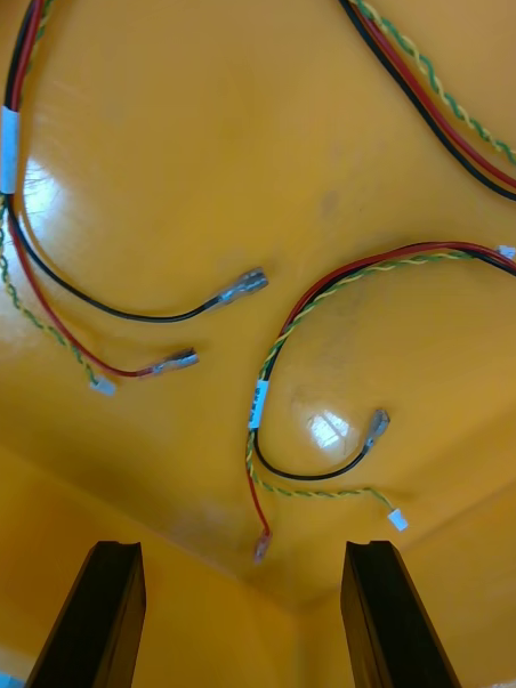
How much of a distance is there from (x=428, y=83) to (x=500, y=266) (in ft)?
0.209

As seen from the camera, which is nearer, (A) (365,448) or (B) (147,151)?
(B) (147,151)

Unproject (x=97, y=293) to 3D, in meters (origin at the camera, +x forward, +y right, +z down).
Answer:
(0.153, -0.055, -0.017)

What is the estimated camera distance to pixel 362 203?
0.463 ft

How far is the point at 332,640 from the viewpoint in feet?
0.748

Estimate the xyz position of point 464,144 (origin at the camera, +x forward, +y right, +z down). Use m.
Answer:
(0.131, 0.060, -0.058)

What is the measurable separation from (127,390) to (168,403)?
0.017 meters

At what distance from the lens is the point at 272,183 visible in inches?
5.39

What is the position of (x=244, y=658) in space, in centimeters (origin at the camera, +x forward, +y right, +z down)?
(21.0, -0.6, 14.7)

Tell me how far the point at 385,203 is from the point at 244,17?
0.215 feet

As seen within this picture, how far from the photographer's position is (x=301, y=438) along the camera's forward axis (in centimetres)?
18.9

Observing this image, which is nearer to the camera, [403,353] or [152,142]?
[152,142]

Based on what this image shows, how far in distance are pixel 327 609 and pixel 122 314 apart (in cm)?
19.3

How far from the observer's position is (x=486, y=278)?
0.511 ft

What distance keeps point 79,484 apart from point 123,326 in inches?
3.35

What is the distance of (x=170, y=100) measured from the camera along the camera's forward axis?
0.125m

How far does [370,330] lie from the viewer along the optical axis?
0.538 feet

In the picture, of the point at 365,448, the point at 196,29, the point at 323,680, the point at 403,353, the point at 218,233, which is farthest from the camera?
the point at 323,680

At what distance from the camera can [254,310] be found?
0.158 m

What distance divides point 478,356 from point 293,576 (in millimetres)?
149

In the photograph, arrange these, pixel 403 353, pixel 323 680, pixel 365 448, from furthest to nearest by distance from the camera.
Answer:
pixel 323 680, pixel 365 448, pixel 403 353

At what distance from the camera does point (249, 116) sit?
127 mm

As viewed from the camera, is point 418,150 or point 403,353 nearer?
point 418,150
